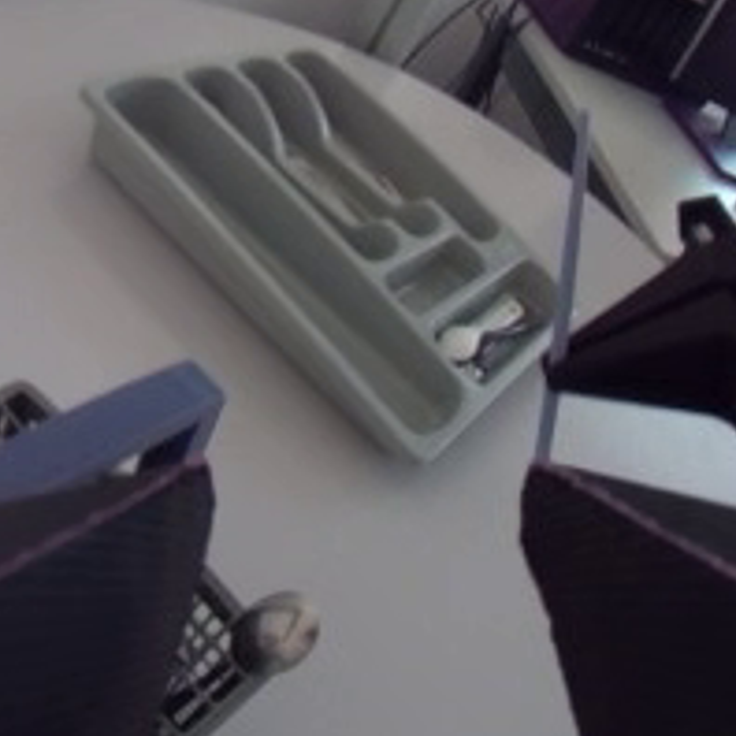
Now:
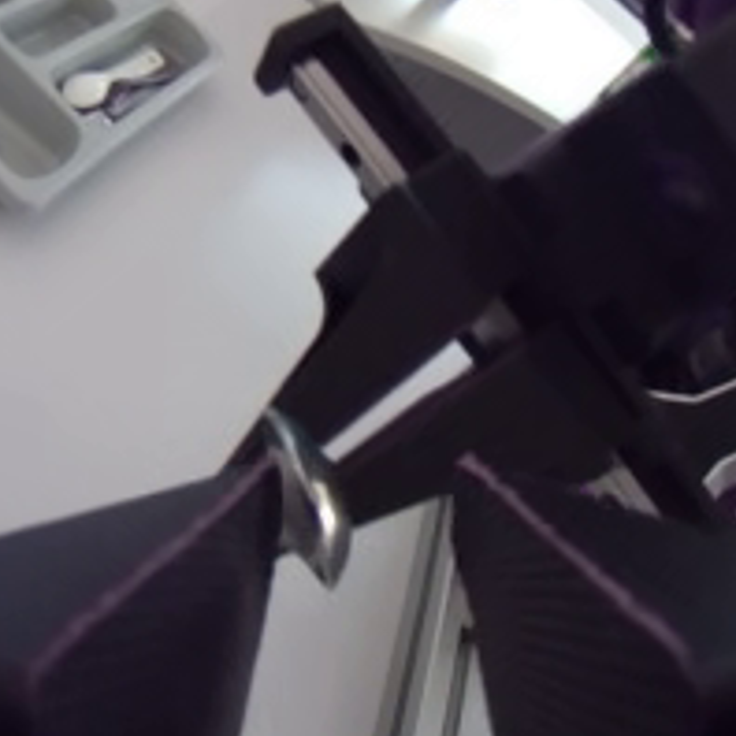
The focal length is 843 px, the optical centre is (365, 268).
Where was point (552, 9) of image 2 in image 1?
out of view
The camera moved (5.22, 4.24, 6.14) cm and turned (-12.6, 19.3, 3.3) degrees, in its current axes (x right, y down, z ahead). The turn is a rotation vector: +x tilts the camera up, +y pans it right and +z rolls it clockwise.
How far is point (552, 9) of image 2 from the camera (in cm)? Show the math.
In image 1: out of view, so can't triangulate
Estimated depth ≈ 167.9 cm
